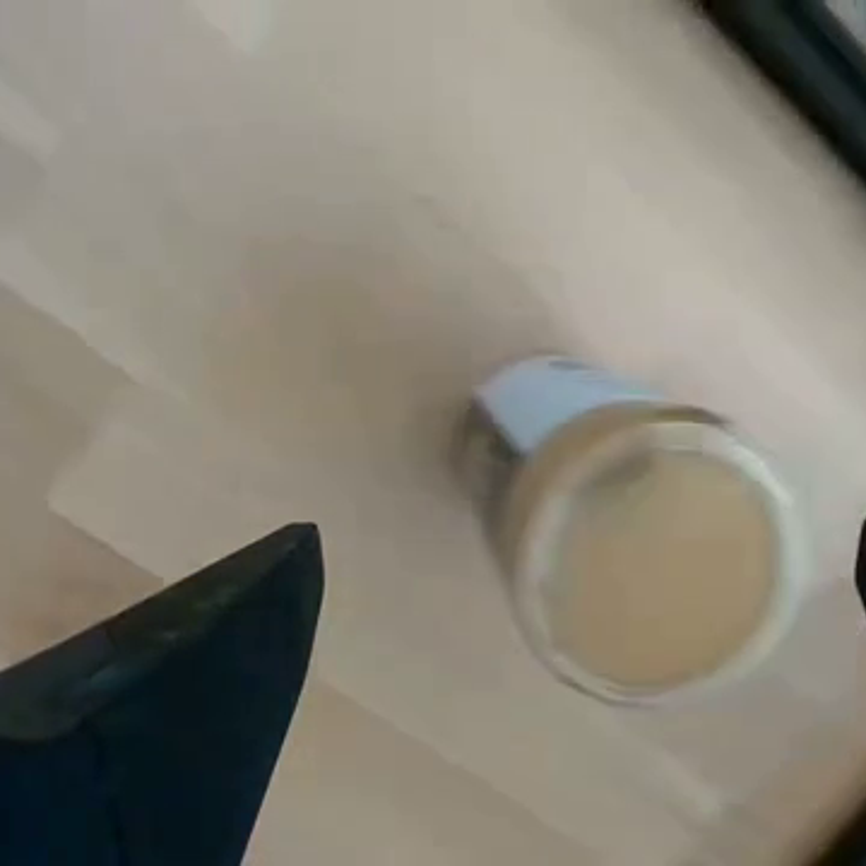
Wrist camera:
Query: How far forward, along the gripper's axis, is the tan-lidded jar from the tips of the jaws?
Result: 0.035 m
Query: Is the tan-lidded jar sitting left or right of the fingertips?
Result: Right
